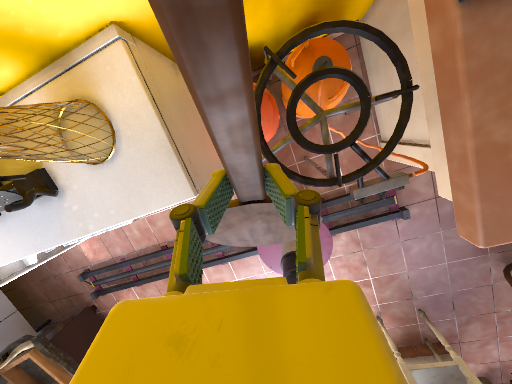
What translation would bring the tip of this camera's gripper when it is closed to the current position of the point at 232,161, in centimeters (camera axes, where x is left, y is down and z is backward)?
(0.9, -1.5, 3.2)

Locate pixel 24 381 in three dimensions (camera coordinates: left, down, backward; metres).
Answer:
(2.005, 1.641, -1.702)

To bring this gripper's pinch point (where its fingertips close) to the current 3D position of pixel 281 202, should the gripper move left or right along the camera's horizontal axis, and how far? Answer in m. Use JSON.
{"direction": "right", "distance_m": 0.023}

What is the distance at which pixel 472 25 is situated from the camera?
14.87 inches

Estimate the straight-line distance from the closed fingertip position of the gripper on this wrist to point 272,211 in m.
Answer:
0.07

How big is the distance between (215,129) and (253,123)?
2.0 cm

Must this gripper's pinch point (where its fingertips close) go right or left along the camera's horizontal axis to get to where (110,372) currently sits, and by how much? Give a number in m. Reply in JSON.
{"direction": "left", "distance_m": 0.028}

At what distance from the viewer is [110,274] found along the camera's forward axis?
1861 mm

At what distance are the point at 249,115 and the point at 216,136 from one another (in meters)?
0.02

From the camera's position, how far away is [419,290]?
1.50 meters

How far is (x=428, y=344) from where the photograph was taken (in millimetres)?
1573

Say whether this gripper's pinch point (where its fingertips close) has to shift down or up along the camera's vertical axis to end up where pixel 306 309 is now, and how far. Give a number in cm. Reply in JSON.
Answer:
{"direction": "down", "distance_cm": 3.6}

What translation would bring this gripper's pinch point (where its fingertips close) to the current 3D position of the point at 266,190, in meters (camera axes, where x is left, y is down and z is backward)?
(-0.015, 0.004, -0.007)

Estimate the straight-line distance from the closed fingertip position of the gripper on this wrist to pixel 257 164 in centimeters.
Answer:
3.0

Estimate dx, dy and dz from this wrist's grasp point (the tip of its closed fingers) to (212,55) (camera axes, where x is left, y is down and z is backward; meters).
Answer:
(0.009, -0.043, 0.089)

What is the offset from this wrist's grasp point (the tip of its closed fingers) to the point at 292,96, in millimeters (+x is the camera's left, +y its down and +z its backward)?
(-101, -241, -348)

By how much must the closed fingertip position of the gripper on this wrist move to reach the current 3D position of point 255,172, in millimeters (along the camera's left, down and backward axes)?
(-6, -9, 18)

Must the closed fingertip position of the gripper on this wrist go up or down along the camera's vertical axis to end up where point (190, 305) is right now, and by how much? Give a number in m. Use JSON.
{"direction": "down", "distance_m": 0.038}

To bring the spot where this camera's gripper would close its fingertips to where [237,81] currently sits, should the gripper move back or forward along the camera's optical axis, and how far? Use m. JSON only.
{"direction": "back", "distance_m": 0.080}

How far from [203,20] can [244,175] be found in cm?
9.2
